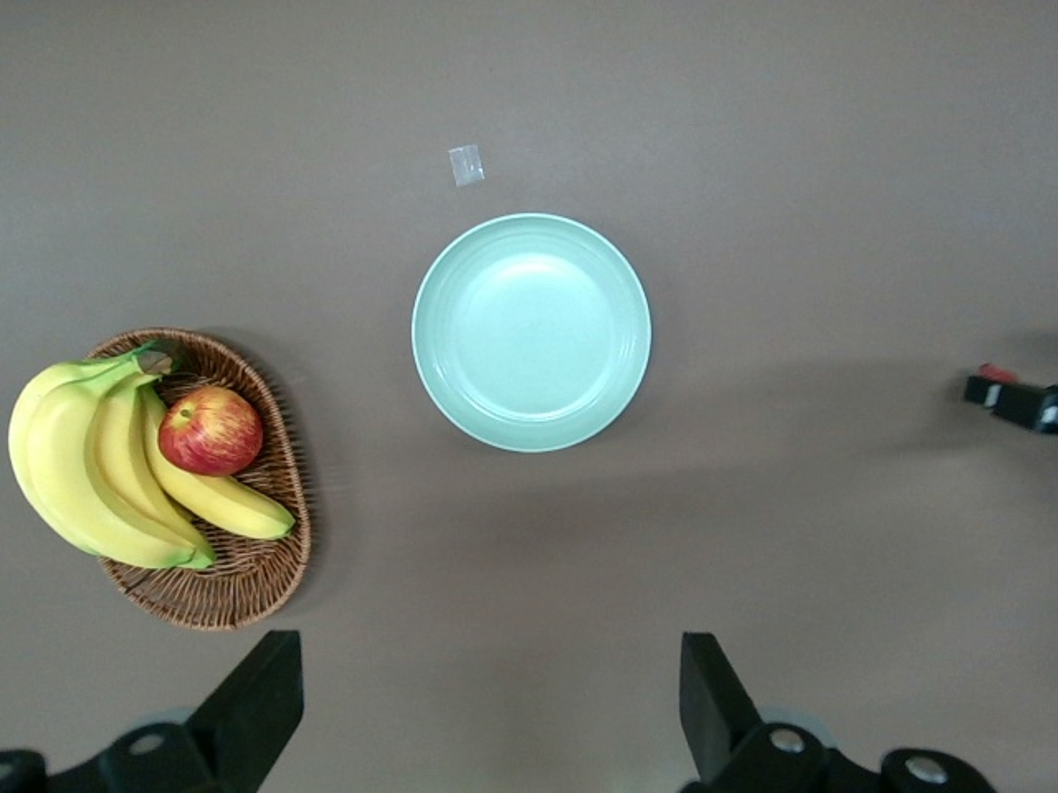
| the mint-green plate at pixel [531, 321] physical width | 196 millimeters. |
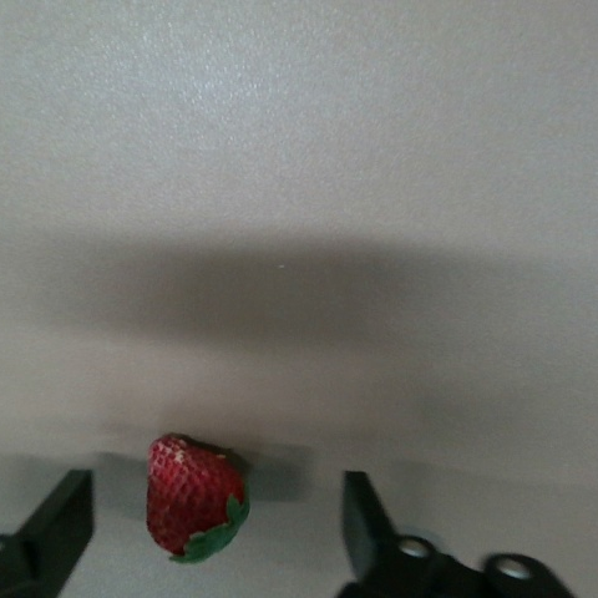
| the strawberry at pixel [198, 505] physical width | 30 millimeters. |
